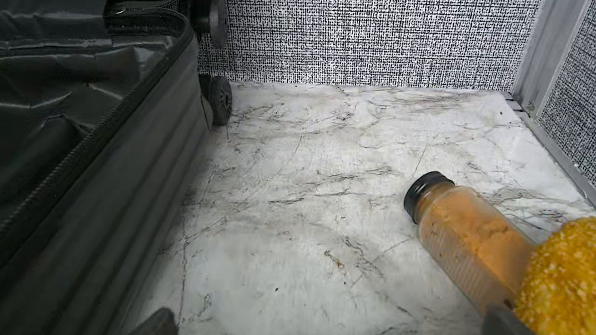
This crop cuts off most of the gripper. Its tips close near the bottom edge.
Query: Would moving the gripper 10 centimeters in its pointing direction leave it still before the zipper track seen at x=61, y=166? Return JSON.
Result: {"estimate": false}
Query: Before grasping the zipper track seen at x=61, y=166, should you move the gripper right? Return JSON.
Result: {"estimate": false}
